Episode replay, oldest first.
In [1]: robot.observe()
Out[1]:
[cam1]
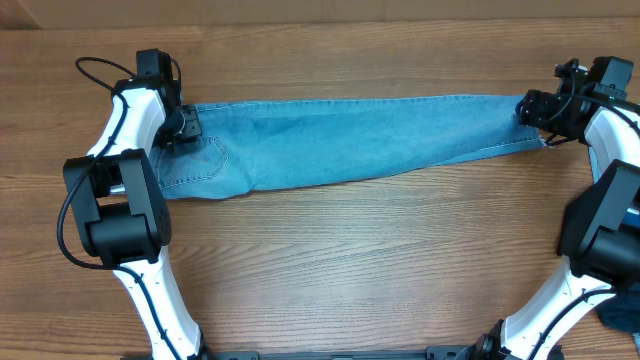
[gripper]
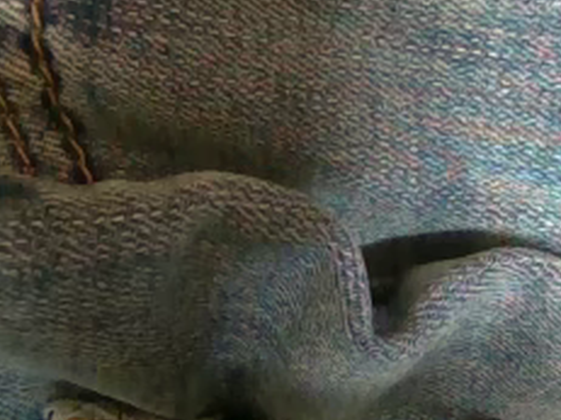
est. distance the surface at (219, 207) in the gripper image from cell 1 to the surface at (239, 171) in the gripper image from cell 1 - 0.4 in
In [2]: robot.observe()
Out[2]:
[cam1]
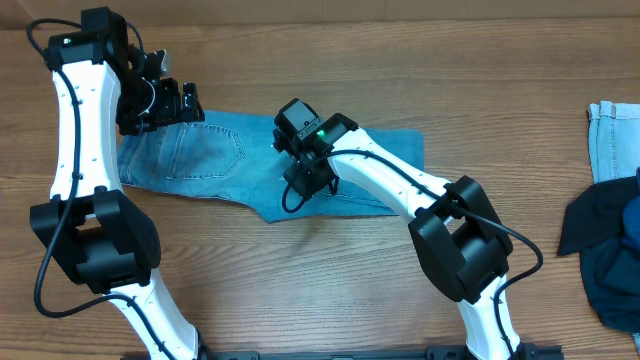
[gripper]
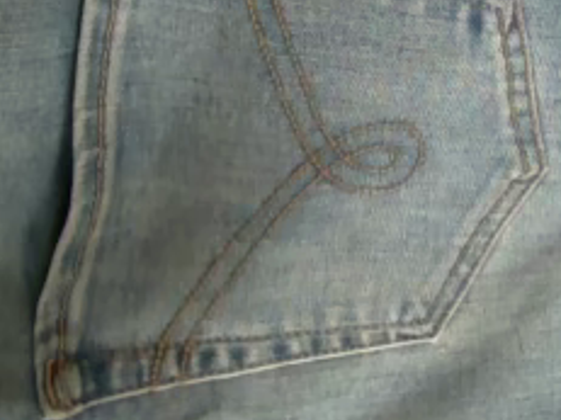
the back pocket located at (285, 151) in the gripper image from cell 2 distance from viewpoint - 9.0 in
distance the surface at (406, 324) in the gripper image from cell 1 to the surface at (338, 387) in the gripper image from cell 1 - 0.4 in
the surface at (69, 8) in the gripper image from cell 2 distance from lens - 8.0 in
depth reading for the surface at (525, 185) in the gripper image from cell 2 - 10.1 in
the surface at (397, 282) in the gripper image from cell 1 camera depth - 3.4 in
